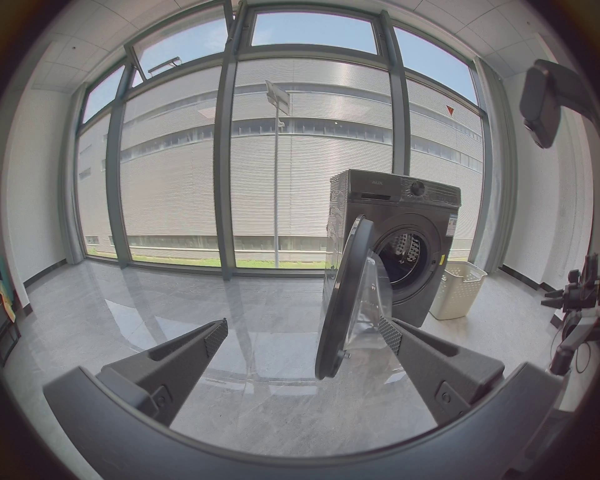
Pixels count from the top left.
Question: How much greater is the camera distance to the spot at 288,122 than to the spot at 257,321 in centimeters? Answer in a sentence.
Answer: Along the viewing axis, the spot at 288,122 lies beyond the spot at 257,321 by 22.4 cm.

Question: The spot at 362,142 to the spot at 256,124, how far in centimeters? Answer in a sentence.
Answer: Going straight from the spot at 362,142 to the spot at 256,124 covers 88.2 cm.

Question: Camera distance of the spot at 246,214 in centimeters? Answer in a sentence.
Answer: The scene depth at the spot at 246,214 is 134.2 cm.

